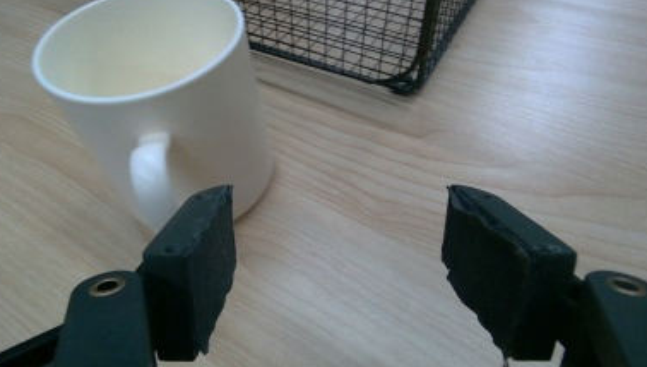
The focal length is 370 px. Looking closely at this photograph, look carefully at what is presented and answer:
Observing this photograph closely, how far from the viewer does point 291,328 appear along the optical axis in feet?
0.531

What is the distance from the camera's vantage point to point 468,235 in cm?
8.7

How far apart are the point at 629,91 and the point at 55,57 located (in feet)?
1.064

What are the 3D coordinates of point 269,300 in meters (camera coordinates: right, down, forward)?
(-0.025, 0.054, 0.169)

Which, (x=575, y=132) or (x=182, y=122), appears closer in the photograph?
(x=182, y=122)

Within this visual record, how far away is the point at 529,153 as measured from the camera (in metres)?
0.220

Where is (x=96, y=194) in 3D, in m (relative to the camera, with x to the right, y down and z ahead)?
(-0.131, 0.006, 0.209)

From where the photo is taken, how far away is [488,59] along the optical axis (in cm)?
27.7

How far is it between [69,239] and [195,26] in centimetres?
12.9

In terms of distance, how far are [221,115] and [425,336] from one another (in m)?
0.124

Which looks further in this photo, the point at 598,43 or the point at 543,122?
the point at 598,43

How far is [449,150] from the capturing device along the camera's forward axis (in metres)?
0.224

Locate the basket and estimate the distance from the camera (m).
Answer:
(350,26), 0.303 m

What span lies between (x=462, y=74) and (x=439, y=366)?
196mm

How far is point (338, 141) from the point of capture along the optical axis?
0.753ft

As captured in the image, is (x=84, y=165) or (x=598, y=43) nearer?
(x=84, y=165)

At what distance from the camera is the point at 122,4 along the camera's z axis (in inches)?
6.36

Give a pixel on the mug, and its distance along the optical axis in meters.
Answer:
(153,100), 0.122 meters

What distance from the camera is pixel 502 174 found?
0.694ft
